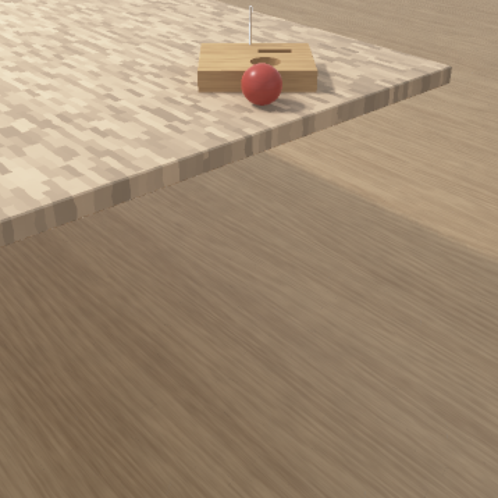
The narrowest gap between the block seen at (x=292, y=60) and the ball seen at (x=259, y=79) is 19 millimetres.
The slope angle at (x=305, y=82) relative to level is 90°.
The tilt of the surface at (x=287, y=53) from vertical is 88°.
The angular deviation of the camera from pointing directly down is 57°.
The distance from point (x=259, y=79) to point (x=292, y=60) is 130 millimetres.
